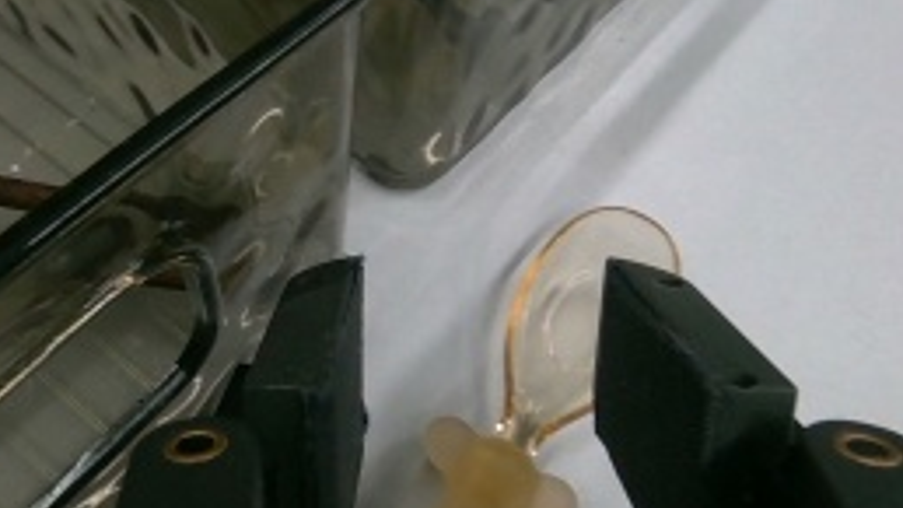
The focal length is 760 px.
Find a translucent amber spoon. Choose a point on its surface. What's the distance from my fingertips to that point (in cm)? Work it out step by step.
Where the fingertips would meet: pixel (481, 324), depth ≈ 11.4 cm
Translucent amber spoon: pixel (502, 495), depth ≈ 12.8 cm
Ahead = object depth - fingertip depth = 12.8 - 11.4 = 1.4 cm
Right of the fingertips ≈ 0.5 cm
Down from the fingertips ≈ 3.0 cm
Straight-line distance = sqrt(ahead^2 + right^2 + down^2) = sqrt(1.4^2 + 0.5^2 + 3.0^2) = 3.3 cm
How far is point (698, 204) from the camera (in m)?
0.172
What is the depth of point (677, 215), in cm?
16.9
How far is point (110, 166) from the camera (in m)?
0.066
